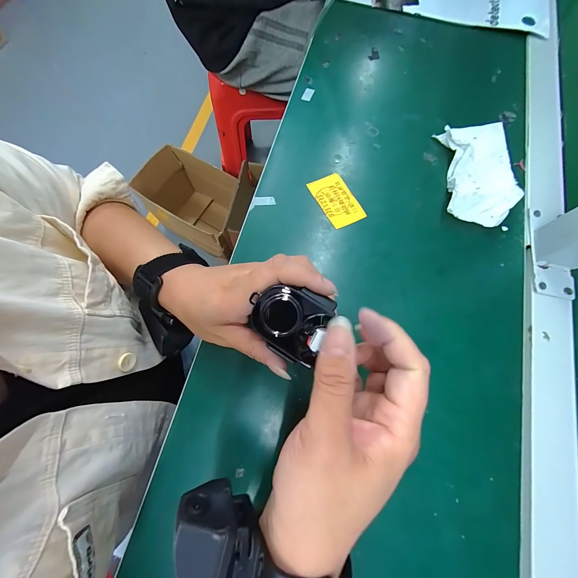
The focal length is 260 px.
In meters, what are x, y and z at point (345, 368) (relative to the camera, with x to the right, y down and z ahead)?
(0.029, 0.041, 0.132)

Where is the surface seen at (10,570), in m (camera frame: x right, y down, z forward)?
(-0.135, 0.136, 0.124)

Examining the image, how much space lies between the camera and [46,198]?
0.222 meters

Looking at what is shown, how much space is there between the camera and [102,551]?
0.175 m

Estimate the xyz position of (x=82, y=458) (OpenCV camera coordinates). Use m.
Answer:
(-0.135, 0.111, 0.167)

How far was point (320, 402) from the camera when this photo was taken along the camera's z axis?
0.420 ft

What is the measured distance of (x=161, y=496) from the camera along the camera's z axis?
0.209m

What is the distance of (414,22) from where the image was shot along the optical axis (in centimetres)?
37.4

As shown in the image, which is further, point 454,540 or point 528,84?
point 528,84

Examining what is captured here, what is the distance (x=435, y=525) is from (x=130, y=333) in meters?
0.294

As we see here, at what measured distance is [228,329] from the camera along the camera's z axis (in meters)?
0.194

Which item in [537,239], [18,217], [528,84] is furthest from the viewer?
[528,84]

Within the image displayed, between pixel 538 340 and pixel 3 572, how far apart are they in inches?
15.87

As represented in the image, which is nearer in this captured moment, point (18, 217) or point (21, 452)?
point (21, 452)

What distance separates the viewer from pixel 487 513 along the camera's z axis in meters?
0.205

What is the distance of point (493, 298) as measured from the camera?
0.256 m

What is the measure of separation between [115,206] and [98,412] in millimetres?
217

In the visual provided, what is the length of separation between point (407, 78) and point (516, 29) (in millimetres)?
192

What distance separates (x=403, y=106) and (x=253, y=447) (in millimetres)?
425

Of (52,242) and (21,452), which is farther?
(52,242)

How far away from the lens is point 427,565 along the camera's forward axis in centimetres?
19.6

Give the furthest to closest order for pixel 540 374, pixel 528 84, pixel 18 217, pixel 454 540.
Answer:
pixel 528 84 → pixel 540 374 → pixel 454 540 → pixel 18 217

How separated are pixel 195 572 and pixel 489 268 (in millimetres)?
329
